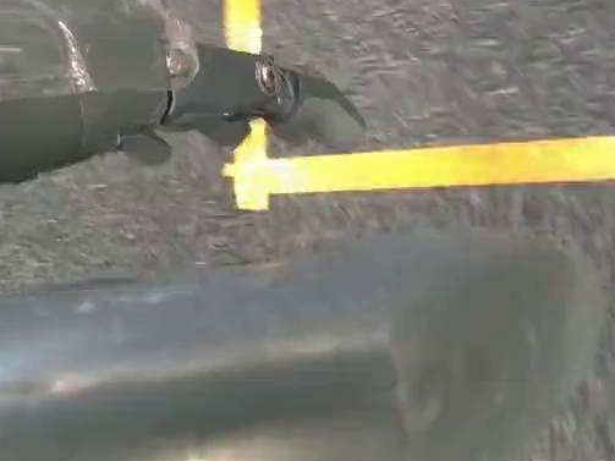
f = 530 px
Where along the depth axis is pixel column 533, row 70, counting from the camera? Close to 13.9in.
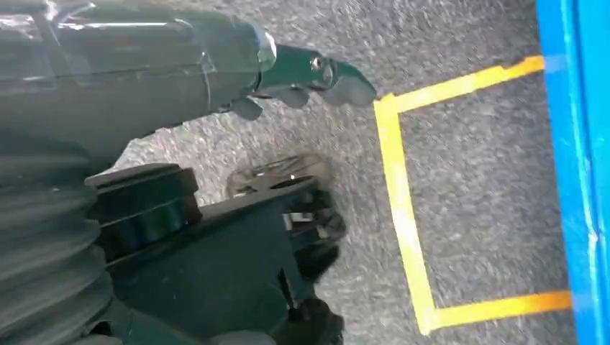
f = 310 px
Where along the depth axis is pixel column 362, row 185, counting from the camera? Close to 16.6in.
